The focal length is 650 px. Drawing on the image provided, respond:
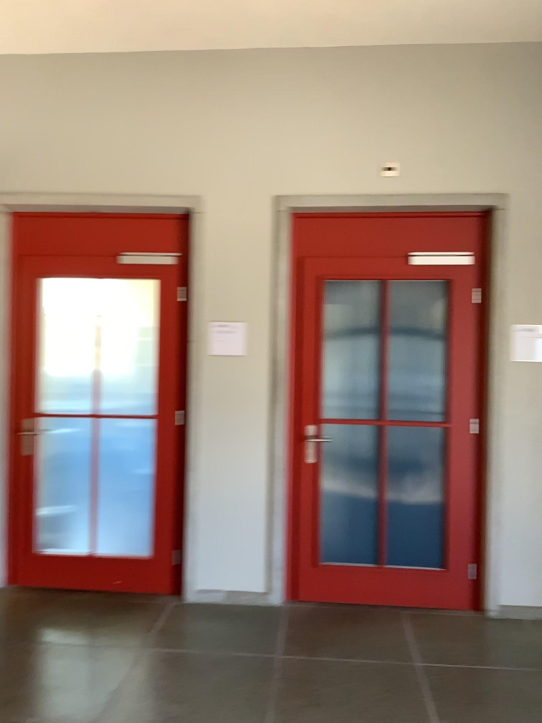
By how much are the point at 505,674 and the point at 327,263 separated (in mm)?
2383

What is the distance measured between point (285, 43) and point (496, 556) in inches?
130

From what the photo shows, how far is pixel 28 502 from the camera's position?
415 centimetres

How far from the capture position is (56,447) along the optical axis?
4134 mm

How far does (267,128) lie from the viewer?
12.8 feet

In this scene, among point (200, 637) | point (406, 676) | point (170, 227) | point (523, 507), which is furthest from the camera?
point (170, 227)

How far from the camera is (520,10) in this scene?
3.36 metres

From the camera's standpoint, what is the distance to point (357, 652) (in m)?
3.29

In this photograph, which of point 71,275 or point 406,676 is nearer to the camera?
point 406,676

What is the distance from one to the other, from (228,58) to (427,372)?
227cm

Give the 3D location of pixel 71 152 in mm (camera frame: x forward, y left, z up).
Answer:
(4030, 1254, 1315)

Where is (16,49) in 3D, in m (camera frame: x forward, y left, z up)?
(4.03, 1.60, 1.97)

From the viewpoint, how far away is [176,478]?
4075 mm

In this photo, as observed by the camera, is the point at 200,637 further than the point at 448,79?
No

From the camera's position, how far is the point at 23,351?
13.5ft

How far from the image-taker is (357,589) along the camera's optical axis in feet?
12.9

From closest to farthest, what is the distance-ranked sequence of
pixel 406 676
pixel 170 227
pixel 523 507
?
pixel 406 676 → pixel 523 507 → pixel 170 227

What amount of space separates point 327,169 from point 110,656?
2921 millimetres

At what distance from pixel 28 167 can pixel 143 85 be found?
34.8 inches

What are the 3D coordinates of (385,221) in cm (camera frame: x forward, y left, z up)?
(392, -70, 85)

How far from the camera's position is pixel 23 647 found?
3.28 metres

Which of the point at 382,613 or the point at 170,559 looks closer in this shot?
the point at 382,613

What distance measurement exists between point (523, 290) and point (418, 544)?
1.63 metres
